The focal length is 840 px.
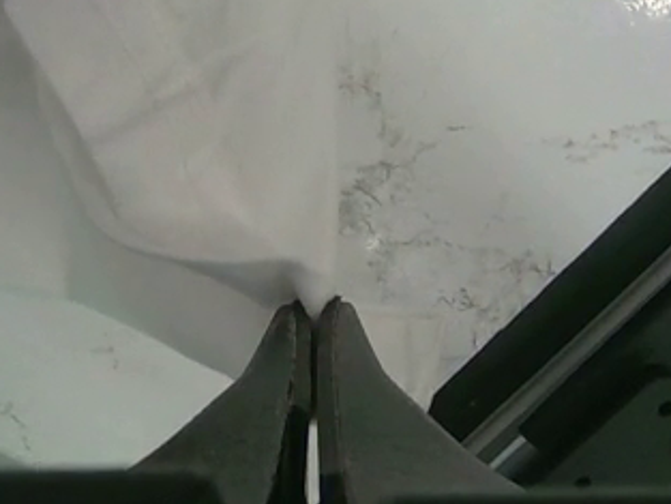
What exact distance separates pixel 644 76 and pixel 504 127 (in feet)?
0.149

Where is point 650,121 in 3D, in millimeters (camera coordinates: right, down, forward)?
(98, -41, 260)

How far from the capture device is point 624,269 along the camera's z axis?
0.945 ft

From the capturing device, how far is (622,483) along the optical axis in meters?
0.306

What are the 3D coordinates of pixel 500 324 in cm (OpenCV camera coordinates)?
(5.5, 2.4, 28.2)

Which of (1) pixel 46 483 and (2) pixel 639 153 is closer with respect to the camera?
(1) pixel 46 483

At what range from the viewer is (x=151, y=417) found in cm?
27.1

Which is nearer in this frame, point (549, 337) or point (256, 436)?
point (256, 436)

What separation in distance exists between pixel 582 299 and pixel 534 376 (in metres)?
0.034

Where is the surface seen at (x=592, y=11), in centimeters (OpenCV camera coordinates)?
(7.5, -7.0, 24.1)

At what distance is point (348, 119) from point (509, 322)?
0.303ft

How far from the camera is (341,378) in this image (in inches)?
4.21

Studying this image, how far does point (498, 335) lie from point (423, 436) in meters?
0.202

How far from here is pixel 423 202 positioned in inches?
10.13

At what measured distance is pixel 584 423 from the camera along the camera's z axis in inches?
11.94

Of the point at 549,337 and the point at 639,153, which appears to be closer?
the point at 639,153

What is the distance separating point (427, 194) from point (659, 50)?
0.268ft

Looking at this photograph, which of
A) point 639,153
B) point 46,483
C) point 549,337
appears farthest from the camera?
point 549,337

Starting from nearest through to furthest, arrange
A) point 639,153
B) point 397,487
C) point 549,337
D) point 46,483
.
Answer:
point 46,483 < point 397,487 < point 639,153 < point 549,337

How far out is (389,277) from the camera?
0.875 feet

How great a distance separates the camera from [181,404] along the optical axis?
0.271 m

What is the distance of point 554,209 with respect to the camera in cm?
26.7

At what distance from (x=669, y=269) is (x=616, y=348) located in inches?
1.30
